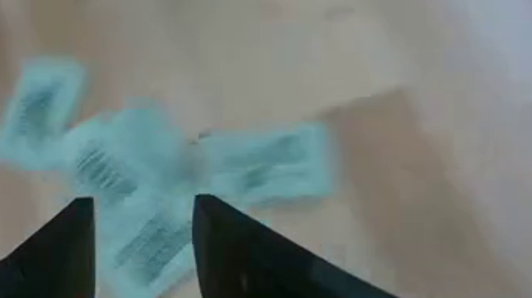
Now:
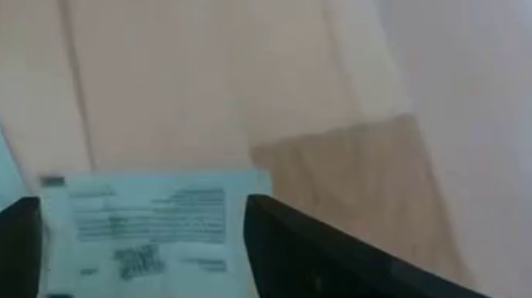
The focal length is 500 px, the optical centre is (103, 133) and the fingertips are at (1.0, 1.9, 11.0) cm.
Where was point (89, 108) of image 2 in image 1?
[214, 99]
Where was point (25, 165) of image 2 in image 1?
[180, 133]
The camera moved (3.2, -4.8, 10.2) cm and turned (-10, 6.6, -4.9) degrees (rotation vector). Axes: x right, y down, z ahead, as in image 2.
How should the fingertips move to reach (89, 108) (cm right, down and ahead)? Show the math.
Same point in image 1: (214, 99)
Lens distortion: small
Without the rotation = (214, 99) rotated by (10, -6.6, 4.9) degrees = (163, 18)
Disparity in y = 18 − 108 = -90 px
Pixels from centre = 18 − 133 = -115 px
Depth = (focal length × move down − pixels from centre × move ahead) / disparity = (500 × (-4.8) − (-115) × 10.2) / (-90) = (-2400 − (-1173)) / (-90) = -1227 / (-90) = 13.6 cm
Right of the camera = (x − centre x) × depth / focal length = (89 − 103) × 13.6 / 500 = -0.4 cm
Down from the camera = (y − centre y) × depth / focal length = (108 − 133) × 13.6 / 500 = -0.7 cm
From the fingertips = (right, down, depth) − fingertips = (-0.4, -0.7, 13.6) − (1.0, 1.9, 11.0) = (-1.4, -2.6, 2.6) cm
Would closing now pinch that exact spot? no
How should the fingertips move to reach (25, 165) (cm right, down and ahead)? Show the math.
Same point in image 1: (180, 133)
Lens distortion: small
Without the rotation = (180, 133) rotated by (10, -6.6, 4.9) degrees = (126, 50)
Disparity in y = 50 − 165 = -115 px
Pixels from centre = 50 − 133 = -83 px
Depth = (focal length × move down − pixels from centre × move ahead) / disparity = (500 × (-4.8) − (-83) × 10.2) / (-115) = (-2400 − (-846.6)) / (-115) = -1553.4 / (-115) = 13.5 cm
Right of the camera = (x − centre x) × depth / focal length = (25 − 103) × 13.5 / 500 = -2.1 cm
Down from the camera = (y − centre y) × depth / focal length = (165 − 133) × 13.5 / 500 = 0.9 cm
From the fingertips = (right, down, depth) − fingertips = (-2.1, 0.9, 13.5) − (1.0, 1.9, 11.0) = (-3.1, -1.0, 2.5) cm
Would closing now pinch that exact spot? no
